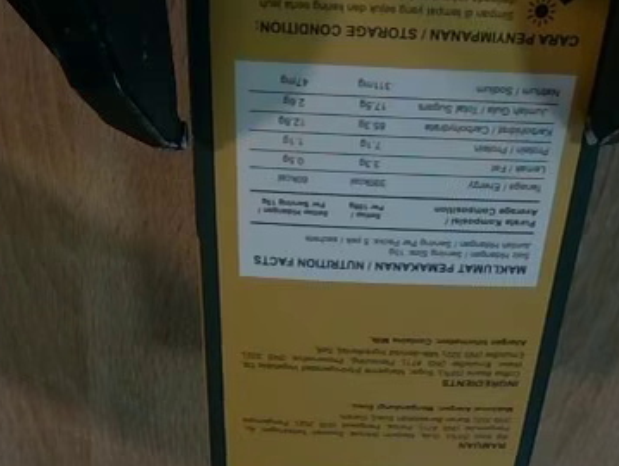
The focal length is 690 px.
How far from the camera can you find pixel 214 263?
0.438 feet

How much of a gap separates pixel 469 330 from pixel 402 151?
4.2 centimetres

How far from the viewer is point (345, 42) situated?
11.1 cm

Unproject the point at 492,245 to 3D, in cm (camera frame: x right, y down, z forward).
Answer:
(3.5, 0.2, 12.8)

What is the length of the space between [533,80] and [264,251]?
57 mm

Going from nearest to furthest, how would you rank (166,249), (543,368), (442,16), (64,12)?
(64,12), (442,16), (543,368), (166,249)

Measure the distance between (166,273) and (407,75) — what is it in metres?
0.13

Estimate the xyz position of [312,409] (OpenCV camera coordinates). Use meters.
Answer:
(0.001, 0.038, 0.148)

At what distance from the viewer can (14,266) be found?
0.744 ft

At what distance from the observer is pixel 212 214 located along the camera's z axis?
12.9cm

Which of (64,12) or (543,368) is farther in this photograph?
(543,368)

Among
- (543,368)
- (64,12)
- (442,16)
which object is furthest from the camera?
(543,368)

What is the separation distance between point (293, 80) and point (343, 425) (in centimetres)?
7.7

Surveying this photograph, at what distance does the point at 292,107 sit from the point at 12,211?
0.14 m

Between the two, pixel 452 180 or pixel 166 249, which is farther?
pixel 166 249

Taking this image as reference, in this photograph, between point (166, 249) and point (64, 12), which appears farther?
point (166, 249)

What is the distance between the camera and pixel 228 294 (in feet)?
0.45

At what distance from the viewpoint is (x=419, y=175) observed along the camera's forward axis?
4.78 inches

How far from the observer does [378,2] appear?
0.352 ft

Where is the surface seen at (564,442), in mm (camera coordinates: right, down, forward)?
(94, 77, 249)

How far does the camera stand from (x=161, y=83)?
101 millimetres

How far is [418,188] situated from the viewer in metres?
0.12

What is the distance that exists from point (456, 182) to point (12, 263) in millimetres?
162
